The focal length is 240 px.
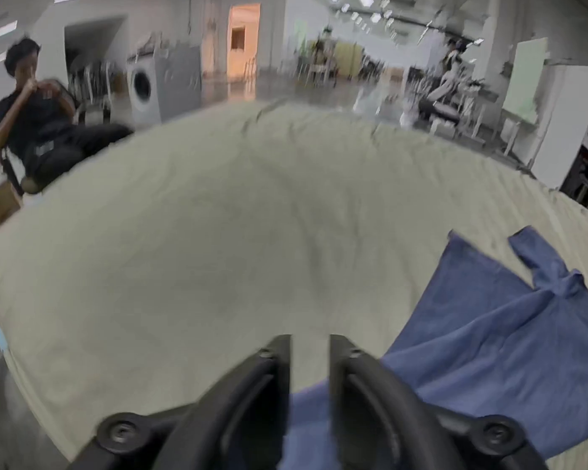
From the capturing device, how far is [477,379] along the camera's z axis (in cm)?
16.5

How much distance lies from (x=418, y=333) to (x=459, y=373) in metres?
0.063

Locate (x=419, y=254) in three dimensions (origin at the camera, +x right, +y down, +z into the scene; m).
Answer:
(0.170, 0.027, 0.296)

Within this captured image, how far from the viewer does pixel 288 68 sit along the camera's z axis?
5.486 metres

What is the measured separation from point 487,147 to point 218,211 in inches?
161.19

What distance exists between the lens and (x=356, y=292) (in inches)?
9.79

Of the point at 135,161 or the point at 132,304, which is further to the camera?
the point at 135,161

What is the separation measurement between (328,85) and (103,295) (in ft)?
19.148

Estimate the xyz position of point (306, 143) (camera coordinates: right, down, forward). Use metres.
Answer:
(0.029, -0.223, 0.557)

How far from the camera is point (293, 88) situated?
422.8 cm

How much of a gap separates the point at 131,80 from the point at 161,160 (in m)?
2.298

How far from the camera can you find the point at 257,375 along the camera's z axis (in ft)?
0.243

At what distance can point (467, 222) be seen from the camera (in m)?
0.363

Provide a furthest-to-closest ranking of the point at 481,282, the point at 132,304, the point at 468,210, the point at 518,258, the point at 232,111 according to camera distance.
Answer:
the point at 232,111
the point at 468,210
the point at 518,258
the point at 481,282
the point at 132,304

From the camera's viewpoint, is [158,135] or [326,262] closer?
[326,262]

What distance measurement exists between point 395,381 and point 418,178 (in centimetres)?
50.4

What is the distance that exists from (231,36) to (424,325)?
8.011m

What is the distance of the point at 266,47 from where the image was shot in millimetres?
5280

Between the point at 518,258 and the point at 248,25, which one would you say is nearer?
the point at 518,258

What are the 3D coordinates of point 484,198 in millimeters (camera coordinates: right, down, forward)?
(452, -87, 448)

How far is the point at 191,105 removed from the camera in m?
2.092

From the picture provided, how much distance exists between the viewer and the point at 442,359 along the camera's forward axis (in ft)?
0.601

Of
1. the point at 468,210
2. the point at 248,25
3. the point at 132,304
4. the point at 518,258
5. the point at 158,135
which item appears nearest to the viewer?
the point at 132,304
